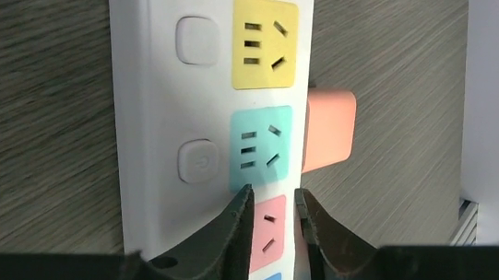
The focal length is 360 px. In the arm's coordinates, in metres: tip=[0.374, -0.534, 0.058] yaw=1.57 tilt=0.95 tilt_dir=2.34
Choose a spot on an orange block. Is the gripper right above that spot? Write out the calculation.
Orange block: at (329, 130)
Where the gripper would land: (259, 186)
Gap right in the image ≈ 0.049 m
Gap up in the image ≈ 0.017 m
Image right, in the arm's axes = (cos(yaw), sin(yaw)) = (cos(1.57), sin(1.57)) = (0.001, 1.000)
Image up, in the arm's axes = (-sin(yaw), cos(yaw)) = (-1.000, 0.001)
Move = gap right × image right + gap up × image up = 0.049 × (0.001, 1.000) + 0.017 × (-1.000, 0.001) = (-0.017, 0.049) m
Goal = tip + move = (0.374, -0.534) + (-0.017, 0.049) = (0.357, -0.485) m
Distance to move = √((-0.017)² + 0.049²) = 0.052 m
Lined up (within 0.02 m)? 0.052 ≥ 0.02, so no
